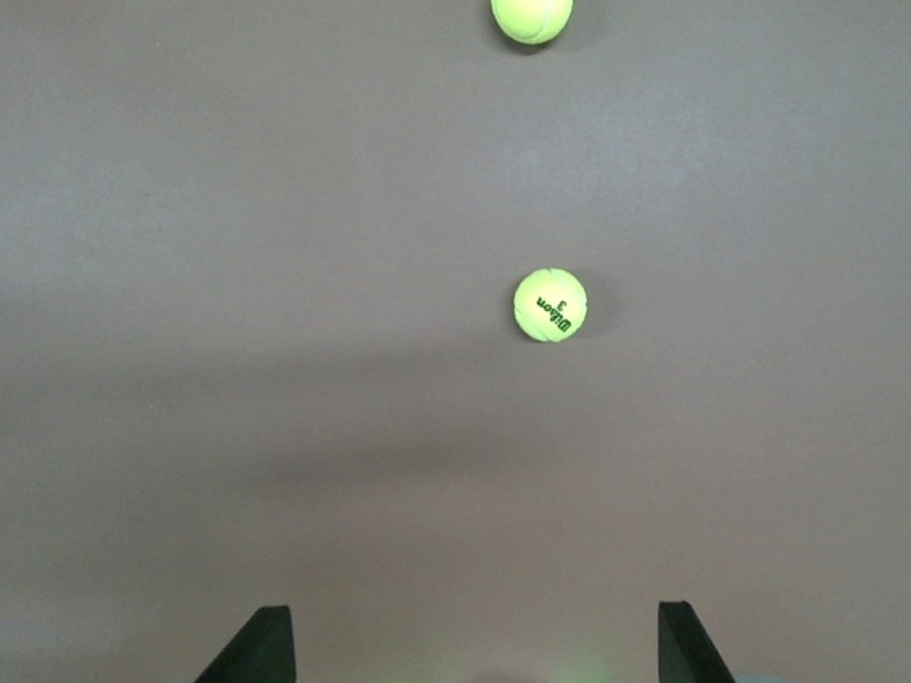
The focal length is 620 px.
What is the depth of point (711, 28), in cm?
55.4
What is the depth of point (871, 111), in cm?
56.9
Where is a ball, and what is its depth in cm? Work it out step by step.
Pixel: (550, 300)
Edge pixels: (514, 304), (586, 304)
Span in the image = 586 - 514 = 72 px
Real span ~ 6.6 cm
Distance from the camera = focal length * real span / span in the image = 620 * 6.6 / 72 = 56.8 cm
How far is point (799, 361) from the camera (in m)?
0.628
